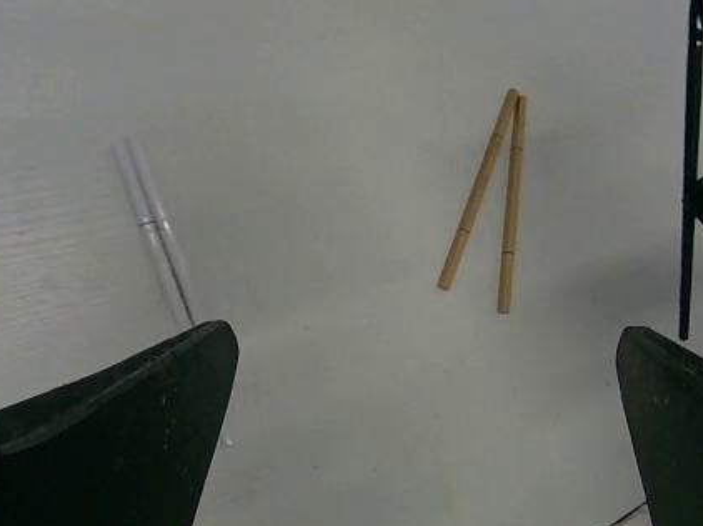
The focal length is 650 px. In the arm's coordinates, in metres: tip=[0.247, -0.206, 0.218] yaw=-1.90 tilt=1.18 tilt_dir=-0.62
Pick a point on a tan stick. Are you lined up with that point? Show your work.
Tan stick: at (507, 112)
Where the gripper would land if lowered straight down: (191, 368)
Gap right in the picture ≈ 0.189 m
Gap up in the picture ≈ 0.178 m
Picture right, in the arm's axes = (cos(yaw), sin(yaw)) = (cos(-1.90), sin(-1.90)) = (-0.323, -0.946)
Picture up, in the arm's axes = (-sin(yaw), cos(yaw)) = (0.946, -0.323)
Move = gap right × picture right + gap up × picture up = 0.189 × (-0.323, -0.946) + 0.178 × (0.946, -0.323) = (0.107, -0.236) m
Target = tip + move = (0.247, -0.206) + (0.107, -0.236) = (0.354, -0.442) m
Distance to move = √(0.107² + (-0.236)²) = 0.259 m
Lined up (within 0.02 m)? 0.259 ≥ 0.02, so no
